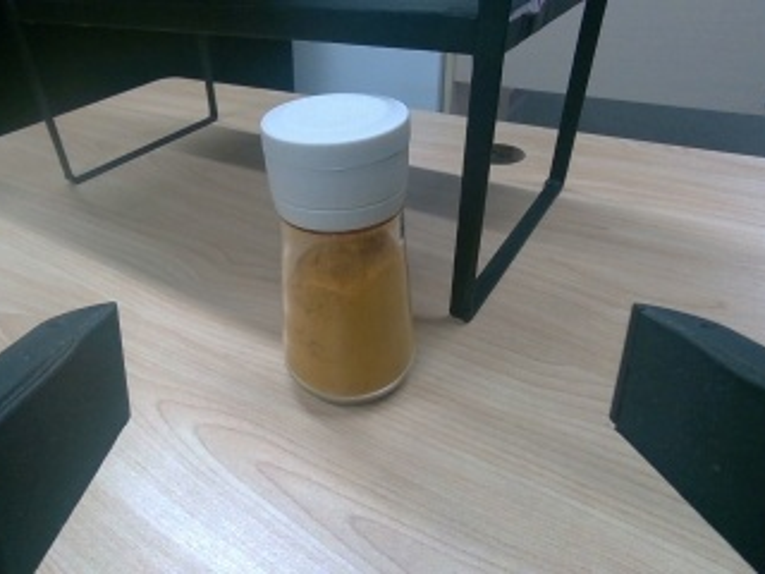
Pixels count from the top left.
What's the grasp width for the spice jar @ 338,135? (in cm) roughly 5.6 centimeters
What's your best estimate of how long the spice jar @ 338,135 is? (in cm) roughly 15.2 centimeters
